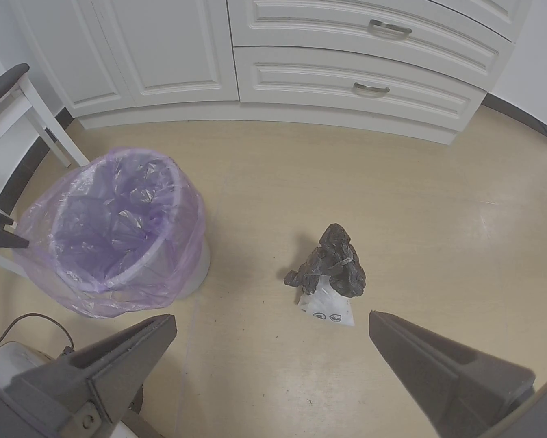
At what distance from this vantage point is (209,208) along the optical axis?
52.4 cm

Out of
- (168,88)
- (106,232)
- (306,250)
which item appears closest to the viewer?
(106,232)

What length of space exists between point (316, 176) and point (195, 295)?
0.428 m

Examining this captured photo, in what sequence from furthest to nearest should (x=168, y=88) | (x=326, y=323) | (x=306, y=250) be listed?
(x=168, y=88) → (x=306, y=250) → (x=326, y=323)

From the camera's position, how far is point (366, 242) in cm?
47.6

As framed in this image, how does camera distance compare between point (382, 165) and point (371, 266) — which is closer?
point (371, 266)

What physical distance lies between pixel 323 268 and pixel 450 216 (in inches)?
18.51

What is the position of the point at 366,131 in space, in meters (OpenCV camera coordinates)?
(0.328, -0.302, 0.672)

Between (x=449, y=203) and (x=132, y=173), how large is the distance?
805 millimetres

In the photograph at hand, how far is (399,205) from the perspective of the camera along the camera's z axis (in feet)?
1.724

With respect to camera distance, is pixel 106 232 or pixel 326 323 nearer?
pixel 106 232

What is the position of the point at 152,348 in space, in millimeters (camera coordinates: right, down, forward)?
(-48, 52, 69)

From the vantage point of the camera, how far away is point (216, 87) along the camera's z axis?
0.580 m

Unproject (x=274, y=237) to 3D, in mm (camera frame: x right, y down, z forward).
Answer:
(3, 43, 484)

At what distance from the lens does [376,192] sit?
546mm

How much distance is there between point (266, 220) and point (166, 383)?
0.422 m

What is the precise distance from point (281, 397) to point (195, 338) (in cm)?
20.2

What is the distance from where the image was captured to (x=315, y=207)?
1.717 feet

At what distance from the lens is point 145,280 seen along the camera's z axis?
0.222m

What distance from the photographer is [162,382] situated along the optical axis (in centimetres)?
32.9

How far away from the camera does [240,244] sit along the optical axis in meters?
0.477

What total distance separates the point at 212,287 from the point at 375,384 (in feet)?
1.278

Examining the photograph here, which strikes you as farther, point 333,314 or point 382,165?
point 382,165
